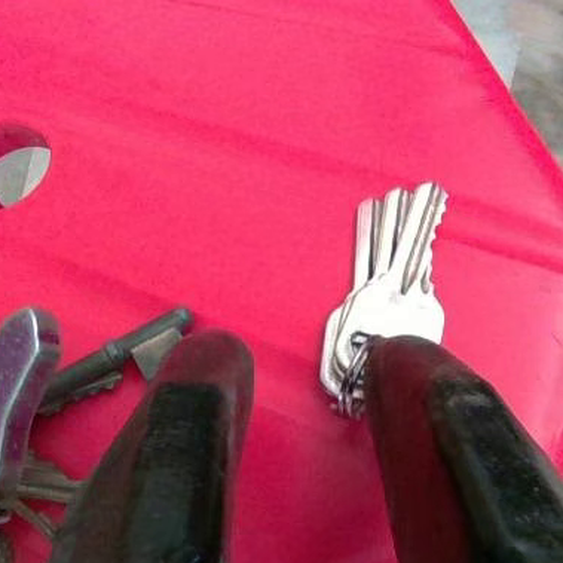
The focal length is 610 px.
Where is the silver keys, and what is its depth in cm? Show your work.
Pixel: (388, 297)
Edge pixels: (351, 287), (444, 313)
Size in the image = sqrt((444 - 351)^2 + (313 - 287)^2) = 97 px
True size: about 2.0 cm
Depth = focal length * true size / size in the image = 610 * 2.0 / 97 = 12.6 cm
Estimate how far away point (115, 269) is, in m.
0.140
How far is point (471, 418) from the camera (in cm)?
6.9
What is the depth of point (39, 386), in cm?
10.2
